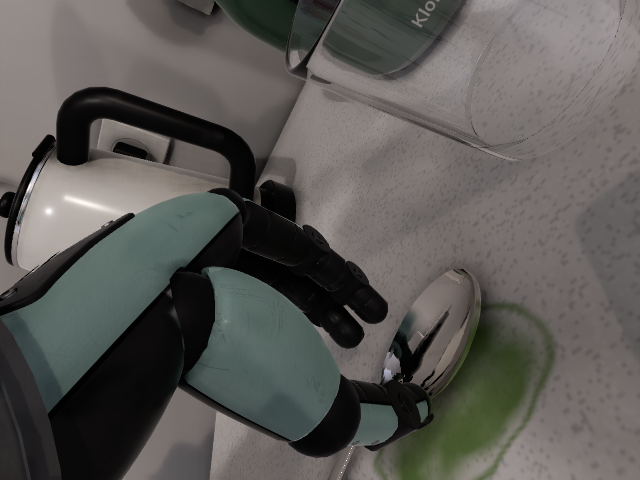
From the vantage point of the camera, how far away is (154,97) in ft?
1.764

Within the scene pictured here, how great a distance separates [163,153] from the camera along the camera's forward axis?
58.0 centimetres

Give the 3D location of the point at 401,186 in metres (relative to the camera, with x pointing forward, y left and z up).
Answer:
(0.242, -0.046, 0.030)

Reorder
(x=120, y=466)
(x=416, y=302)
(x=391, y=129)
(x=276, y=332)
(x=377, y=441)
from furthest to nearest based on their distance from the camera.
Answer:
1. (x=391, y=129)
2. (x=416, y=302)
3. (x=377, y=441)
4. (x=276, y=332)
5. (x=120, y=466)

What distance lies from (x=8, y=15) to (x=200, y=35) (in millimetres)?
201

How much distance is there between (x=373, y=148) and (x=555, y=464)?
215 mm

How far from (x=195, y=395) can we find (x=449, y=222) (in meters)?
0.144

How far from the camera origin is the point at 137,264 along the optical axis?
0.073m

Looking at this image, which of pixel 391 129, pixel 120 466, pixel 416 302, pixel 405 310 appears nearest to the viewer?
pixel 120 466

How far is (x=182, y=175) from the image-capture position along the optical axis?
1.302ft

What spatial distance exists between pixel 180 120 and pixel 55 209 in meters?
0.120

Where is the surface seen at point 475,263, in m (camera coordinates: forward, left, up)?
(0.171, -0.061, -0.009)

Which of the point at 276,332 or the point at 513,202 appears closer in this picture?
the point at 276,332

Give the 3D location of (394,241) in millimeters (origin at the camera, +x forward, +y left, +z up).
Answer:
(231, -40, -1)

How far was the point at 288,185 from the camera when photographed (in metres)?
0.465

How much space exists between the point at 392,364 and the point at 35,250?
1.017ft

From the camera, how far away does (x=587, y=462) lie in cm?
11.2

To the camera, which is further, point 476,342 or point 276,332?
point 476,342

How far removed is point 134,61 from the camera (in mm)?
508

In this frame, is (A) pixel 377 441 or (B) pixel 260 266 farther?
(B) pixel 260 266

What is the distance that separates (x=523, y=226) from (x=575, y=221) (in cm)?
2.0

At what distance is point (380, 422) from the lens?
0.342 feet

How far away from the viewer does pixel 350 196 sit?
30.3 centimetres
